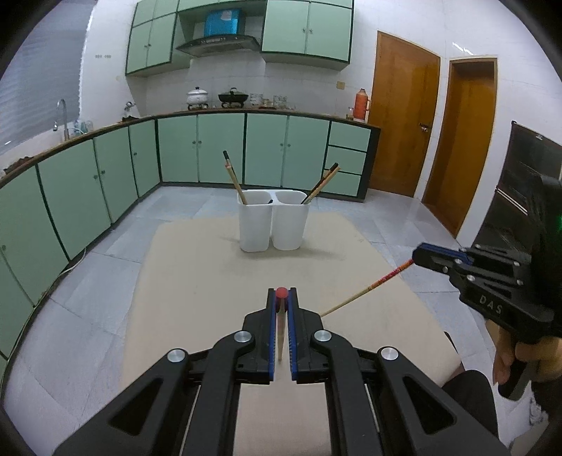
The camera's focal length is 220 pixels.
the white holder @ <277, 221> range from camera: 45 cm.
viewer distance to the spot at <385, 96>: 182 cm.
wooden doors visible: Yes.
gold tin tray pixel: No gold tin tray in this image.
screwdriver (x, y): No screwdriver in this image.
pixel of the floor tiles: <397, 213>
